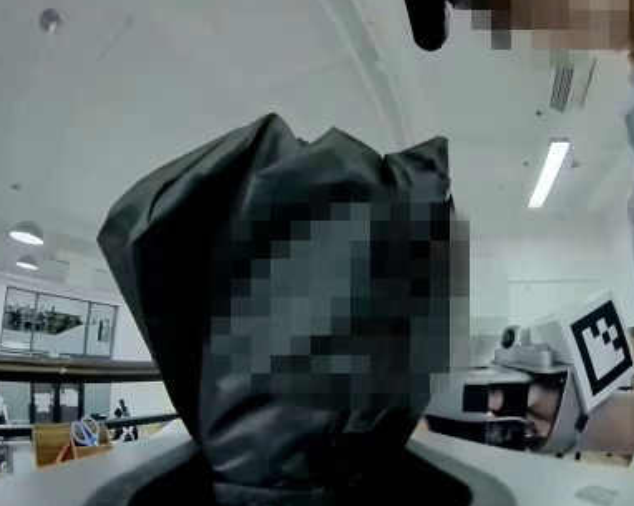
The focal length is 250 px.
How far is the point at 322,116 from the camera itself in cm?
289.4

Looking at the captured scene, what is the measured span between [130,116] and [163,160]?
0.842 meters

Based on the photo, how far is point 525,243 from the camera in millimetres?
3689

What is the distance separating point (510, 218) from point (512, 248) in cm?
52.4

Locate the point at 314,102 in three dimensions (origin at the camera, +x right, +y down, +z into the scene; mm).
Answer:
(-13, -1692, 2699)

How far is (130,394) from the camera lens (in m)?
5.037

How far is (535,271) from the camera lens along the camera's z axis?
3385 mm

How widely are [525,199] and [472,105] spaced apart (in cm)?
220.5

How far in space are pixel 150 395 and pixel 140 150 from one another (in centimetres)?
573.9

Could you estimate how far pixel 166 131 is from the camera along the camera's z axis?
2.860 metres

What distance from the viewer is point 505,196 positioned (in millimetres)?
3590

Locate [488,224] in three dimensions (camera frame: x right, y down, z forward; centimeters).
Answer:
(302.6, -60.5, 407.4)

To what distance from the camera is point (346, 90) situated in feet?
8.326

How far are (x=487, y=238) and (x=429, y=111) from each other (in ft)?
8.498

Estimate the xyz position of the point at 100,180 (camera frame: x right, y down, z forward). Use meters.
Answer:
(-3.386, -1.341, 3.255)

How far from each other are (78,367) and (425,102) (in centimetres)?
327.1

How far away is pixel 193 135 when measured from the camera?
9.862ft

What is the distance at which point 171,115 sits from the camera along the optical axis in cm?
265.8
